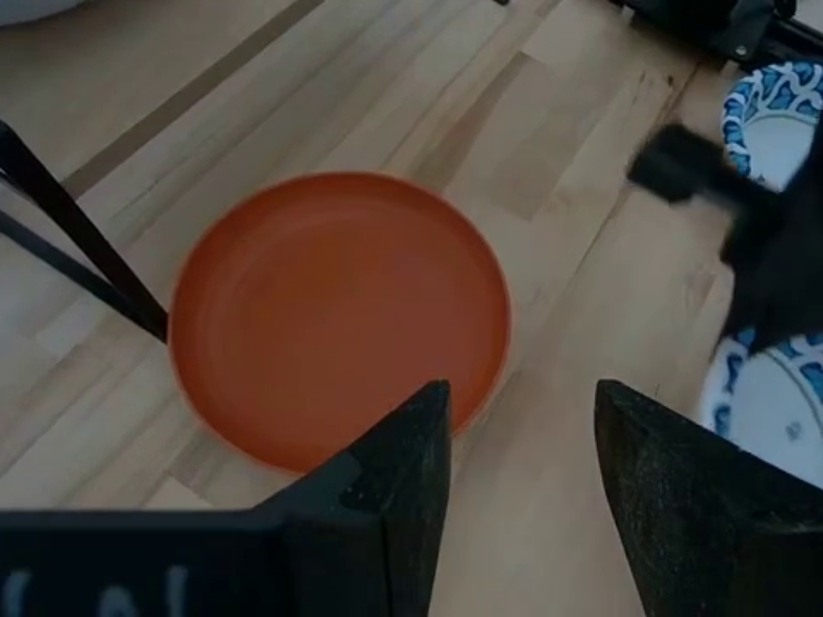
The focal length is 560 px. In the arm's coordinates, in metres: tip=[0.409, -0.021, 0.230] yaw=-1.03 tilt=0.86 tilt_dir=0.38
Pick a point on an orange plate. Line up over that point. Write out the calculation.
Orange plate: pixel (336, 309)
Where the gripper would land: (424, 544)
Offset right in the picture ≈ -0.063 m
Offset up in the picture ≈ 0.134 m
Picture right, in the arm's axes = (cos(yaw), sin(yaw)) = (cos(-1.03), sin(-1.03)) = (0.515, -0.857)
Picture up, in the arm's axes = (-sin(yaw), cos(yaw)) = (0.857, 0.515)
Move = offset right × picture right + offset up × picture up = -0.063 × (0.515, -0.857) + 0.134 × (0.857, 0.515) = (0.082, 0.123) m
Target = tip + move = (0.409, -0.021) + (0.082, 0.123) = (0.491, 0.102) m
Distance to move = √(0.082² + 0.123²) = 0.148 m
Already lined up (within 0.02 m)? 0.148 ≥ 0.02, so no
